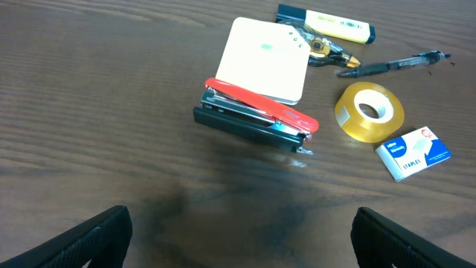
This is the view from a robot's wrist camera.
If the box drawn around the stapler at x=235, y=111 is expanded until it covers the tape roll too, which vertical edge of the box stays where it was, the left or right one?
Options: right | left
left
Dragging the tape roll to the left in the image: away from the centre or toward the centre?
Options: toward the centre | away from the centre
toward the centre
